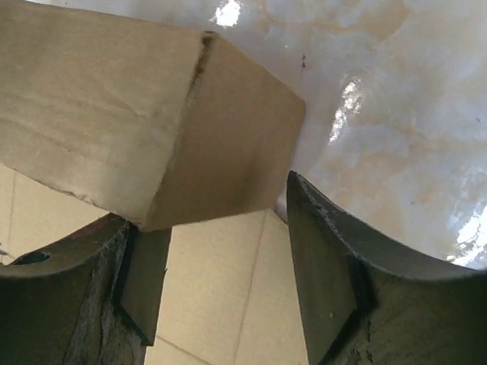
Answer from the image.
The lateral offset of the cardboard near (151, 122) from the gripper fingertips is 18 millimetres to the left.
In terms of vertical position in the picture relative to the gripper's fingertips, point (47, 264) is further down.
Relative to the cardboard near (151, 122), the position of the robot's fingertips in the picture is lower.
